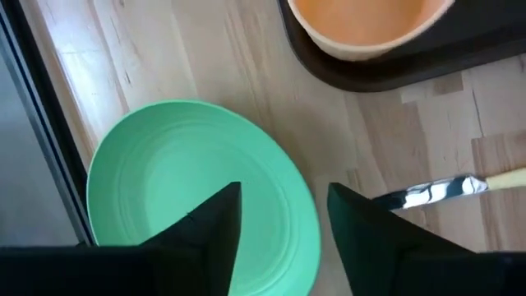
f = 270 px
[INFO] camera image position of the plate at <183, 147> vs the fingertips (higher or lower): higher
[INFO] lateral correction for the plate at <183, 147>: left
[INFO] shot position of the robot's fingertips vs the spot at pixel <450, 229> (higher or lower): higher
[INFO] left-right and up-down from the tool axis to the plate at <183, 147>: left: 10 cm, then down: 4 cm
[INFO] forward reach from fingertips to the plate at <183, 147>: 17 cm
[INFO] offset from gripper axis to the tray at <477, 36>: right: 14 cm, then up: 7 cm
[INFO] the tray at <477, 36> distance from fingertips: 19 cm
